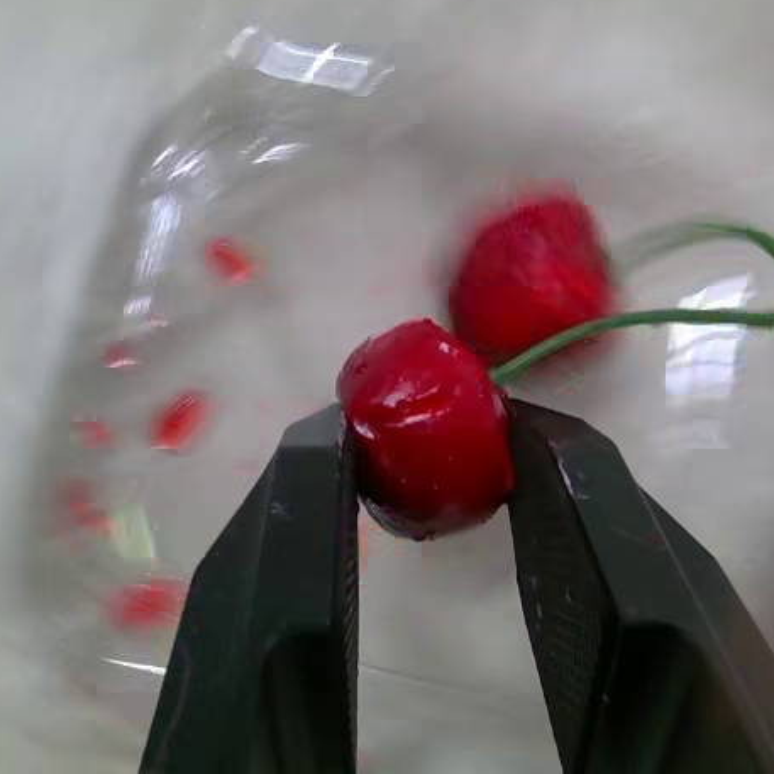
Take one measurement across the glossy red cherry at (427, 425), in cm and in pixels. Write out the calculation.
Actual span ≈ 2.8 cm
Endpoints: (405, 324), (451, 531)
Apparent span = √((451 - 405)² + (531 - 324)²) = 212 px
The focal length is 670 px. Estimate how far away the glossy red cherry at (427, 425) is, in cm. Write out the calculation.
Depth = focal length × actual span / apparent span = 670 × 2.8 / 212 = 8.8 cm
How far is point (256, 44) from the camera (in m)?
0.135
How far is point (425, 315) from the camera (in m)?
0.119
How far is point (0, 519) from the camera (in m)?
0.130
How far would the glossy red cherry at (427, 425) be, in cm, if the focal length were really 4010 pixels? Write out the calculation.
Depth = focal length × actual span / apparent span = 4010 × 2.8 / 212 = 53.0 cm
